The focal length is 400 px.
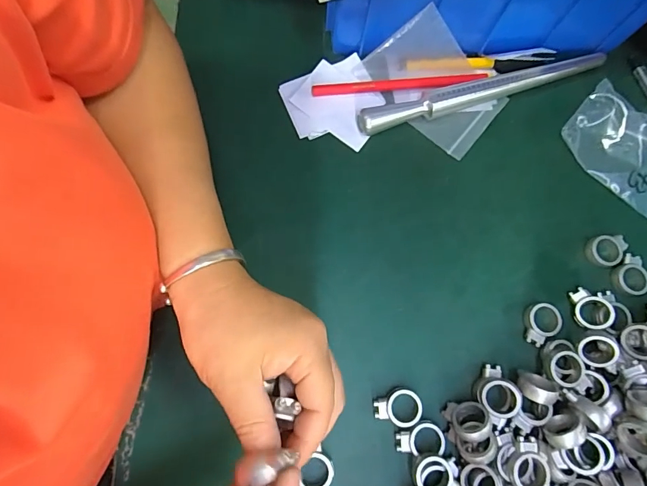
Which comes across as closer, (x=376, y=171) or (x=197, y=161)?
(x=197, y=161)

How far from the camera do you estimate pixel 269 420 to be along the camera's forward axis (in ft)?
0.66

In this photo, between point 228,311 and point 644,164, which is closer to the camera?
point 228,311

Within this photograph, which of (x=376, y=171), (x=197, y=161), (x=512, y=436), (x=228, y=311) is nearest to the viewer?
(x=228, y=311)

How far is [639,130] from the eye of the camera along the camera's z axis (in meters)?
0.34

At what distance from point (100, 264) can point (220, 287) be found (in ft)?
0.19

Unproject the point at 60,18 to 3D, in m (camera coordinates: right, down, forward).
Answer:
(-0.105, -0.089, 0.159)

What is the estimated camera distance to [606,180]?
34.5 cm

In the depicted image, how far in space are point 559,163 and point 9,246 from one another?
38.9 cm

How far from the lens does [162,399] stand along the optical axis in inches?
11.36

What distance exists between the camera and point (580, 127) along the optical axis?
0.35m

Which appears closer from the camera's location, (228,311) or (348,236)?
(228,311)

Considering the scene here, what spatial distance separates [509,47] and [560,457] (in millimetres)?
333

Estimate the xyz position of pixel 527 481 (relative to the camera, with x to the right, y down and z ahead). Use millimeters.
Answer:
(139, 162, 271)

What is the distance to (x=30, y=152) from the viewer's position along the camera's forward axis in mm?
138

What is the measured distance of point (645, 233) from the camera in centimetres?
33.7

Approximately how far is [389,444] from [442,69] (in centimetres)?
31.5

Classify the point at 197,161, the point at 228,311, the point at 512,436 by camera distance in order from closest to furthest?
the point at 228,311 < the point at 197,161 < the point at 512,436

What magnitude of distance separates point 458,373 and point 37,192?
28.5 centimetres

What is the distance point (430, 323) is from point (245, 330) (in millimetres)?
164

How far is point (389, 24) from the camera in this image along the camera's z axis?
1.060ft

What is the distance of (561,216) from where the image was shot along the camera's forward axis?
0.34 meters

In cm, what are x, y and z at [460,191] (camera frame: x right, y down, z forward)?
(11.5, -4.3, 33.5)
